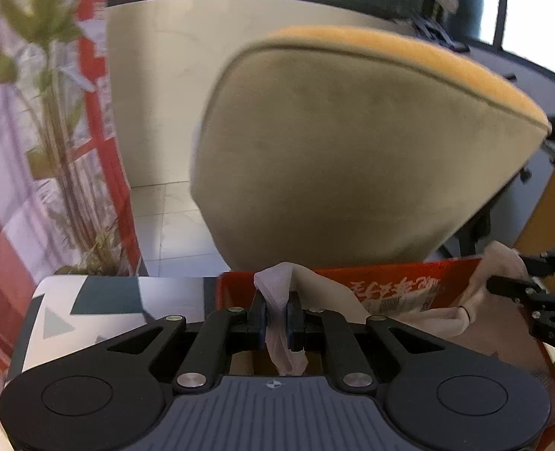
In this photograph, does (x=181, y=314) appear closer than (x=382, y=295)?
No

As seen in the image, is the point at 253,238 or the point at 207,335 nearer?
the point at 207,335

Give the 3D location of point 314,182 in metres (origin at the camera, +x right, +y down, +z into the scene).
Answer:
(0.034, -0.040, 0.258)

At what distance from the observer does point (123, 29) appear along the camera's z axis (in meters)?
0.917

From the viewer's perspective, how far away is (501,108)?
0.575 feet

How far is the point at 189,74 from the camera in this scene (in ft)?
3.787

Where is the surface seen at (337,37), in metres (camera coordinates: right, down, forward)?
(0.038, -0.120, 0.147)

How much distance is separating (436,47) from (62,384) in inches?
10.65

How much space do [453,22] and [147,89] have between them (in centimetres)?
179.1

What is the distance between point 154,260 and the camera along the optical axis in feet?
3.558

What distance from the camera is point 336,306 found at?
0.153m

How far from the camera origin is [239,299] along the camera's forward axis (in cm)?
22.8

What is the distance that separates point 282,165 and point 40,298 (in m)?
0.388

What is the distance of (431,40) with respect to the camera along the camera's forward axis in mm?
863

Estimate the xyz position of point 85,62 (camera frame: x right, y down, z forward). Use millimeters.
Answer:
(-363, -312, 376)

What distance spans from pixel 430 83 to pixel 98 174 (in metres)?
0.582

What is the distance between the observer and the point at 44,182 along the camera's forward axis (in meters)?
0.326

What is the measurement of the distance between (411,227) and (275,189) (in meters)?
0.184

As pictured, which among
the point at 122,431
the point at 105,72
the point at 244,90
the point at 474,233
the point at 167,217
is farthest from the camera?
the point at 167,217

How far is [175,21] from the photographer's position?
97.1cm

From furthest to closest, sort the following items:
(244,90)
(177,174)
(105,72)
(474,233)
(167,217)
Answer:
(177,174) > (167,217) > (474,233) > (105,72) > (244,90)

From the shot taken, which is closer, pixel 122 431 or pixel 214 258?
pixel 122 431

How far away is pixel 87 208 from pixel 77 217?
3.9cm
